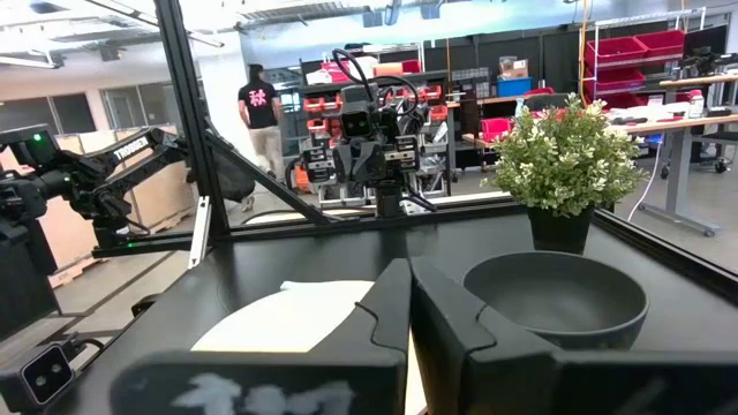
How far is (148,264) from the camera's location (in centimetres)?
307.6

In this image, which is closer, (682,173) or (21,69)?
(682,173)

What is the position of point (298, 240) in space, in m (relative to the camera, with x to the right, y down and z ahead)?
(-0.142, 0.059, 0.730)

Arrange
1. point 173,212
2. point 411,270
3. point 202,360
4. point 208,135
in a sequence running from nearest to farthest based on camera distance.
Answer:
point 202,360, point 411,270, point 208,135, point 173,212

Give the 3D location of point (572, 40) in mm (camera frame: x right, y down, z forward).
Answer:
(1975, -1658, 3639)

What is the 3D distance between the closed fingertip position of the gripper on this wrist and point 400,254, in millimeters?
500

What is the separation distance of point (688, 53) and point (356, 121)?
4101 millimetres

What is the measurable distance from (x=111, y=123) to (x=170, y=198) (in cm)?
158.2

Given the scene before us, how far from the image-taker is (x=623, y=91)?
10.826 feet

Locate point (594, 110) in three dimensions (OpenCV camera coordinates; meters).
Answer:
(0.273, -0.122, 0.454)

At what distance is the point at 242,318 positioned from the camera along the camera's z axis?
1.428 feet

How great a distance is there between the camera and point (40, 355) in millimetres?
364

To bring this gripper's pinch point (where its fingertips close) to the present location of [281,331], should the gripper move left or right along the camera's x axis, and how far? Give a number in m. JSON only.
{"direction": "left", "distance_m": 0.109}

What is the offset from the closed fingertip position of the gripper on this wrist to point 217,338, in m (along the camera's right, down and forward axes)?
(-0.177, 0.120, 0.294)

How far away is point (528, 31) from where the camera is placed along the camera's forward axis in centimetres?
368.8

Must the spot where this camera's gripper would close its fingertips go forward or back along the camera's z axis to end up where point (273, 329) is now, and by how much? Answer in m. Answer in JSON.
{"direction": "forward", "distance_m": 0.310}

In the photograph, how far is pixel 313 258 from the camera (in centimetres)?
63.4

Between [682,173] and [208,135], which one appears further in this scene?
[682,173]

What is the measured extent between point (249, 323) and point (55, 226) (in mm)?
3127

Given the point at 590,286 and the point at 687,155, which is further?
the point at 687,155

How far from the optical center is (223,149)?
0.720 metres

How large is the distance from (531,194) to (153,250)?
2.447 ft

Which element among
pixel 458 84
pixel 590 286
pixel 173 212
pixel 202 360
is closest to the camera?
pixel 202 360

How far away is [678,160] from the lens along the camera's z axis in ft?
8.413

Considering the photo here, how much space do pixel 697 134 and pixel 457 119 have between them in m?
1.980

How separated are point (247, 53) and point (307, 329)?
4.971 m

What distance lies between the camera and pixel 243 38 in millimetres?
4639
